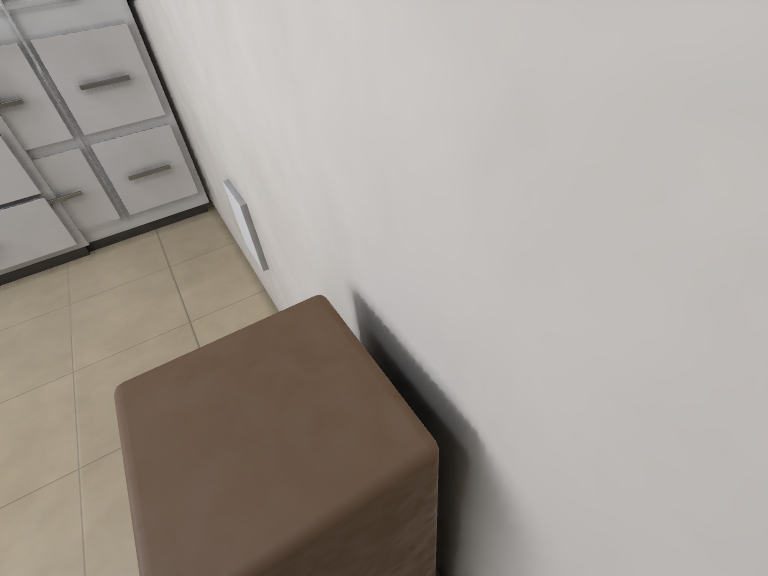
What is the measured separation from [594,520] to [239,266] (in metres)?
1.709

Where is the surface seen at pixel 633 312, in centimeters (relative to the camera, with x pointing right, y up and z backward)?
(12.0, -1.2, -20.3)

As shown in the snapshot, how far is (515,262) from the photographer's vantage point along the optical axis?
0.265 metres

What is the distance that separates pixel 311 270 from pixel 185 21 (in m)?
0.582

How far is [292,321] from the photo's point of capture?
544 mm

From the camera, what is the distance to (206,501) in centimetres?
38.5

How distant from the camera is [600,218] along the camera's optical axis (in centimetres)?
19.8

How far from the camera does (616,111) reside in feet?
0.559

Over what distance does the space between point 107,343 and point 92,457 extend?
465mm

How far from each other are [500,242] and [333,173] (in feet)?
0.881

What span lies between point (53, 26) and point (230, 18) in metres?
1.432

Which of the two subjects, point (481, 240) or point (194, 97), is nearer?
point (481, 240)

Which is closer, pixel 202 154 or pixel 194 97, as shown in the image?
pixel 194 97

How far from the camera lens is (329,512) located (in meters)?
0.372

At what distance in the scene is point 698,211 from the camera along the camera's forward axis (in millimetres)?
159

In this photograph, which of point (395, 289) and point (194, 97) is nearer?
point (395, 289)

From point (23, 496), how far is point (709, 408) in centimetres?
155.7

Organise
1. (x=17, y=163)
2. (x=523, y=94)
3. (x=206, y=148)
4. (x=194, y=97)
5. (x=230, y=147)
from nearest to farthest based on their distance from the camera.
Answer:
1. (x=523, y=94)
2. (x=230, y=147)
3. (x=194, y=97)
4. (x=206, y=148)
5. (x=17, y=163)

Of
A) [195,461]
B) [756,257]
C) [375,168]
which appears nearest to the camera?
[756,257]

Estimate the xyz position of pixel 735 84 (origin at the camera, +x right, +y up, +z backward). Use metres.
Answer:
(0.112, 0.065, -0.134)

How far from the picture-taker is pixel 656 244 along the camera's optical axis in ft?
0.587

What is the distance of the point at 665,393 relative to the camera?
206mm

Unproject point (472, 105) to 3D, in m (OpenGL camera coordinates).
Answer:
(0.051, 0.104, -0.240)
